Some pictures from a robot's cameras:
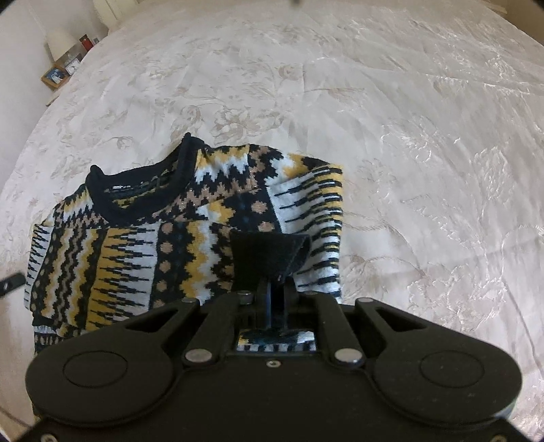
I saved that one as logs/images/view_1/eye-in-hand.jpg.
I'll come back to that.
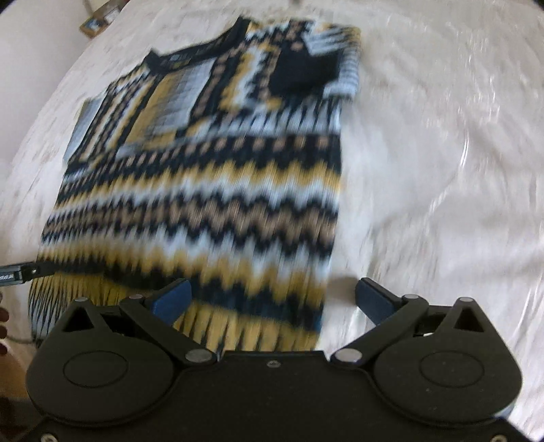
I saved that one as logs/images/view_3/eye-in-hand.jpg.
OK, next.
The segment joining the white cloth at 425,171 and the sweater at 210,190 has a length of 158 mm.
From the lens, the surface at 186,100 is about 236 mm away.
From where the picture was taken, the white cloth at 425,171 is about 155 mm away.
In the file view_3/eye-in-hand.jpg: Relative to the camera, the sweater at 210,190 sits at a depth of 184 mm.
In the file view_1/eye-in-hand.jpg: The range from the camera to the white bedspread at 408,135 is 211 mm.
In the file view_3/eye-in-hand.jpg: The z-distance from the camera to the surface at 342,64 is 192 mm.
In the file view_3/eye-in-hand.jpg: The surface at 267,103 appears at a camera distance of 203 mm.
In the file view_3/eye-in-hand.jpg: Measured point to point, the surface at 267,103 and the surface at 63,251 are 291 mm apart.
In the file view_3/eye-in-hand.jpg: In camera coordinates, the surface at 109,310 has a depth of 76 mm.
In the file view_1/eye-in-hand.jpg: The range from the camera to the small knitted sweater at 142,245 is 220 mm.
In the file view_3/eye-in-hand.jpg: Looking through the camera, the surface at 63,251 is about 230 mm away.
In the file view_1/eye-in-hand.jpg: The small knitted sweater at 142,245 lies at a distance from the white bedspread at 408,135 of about 278 mm.
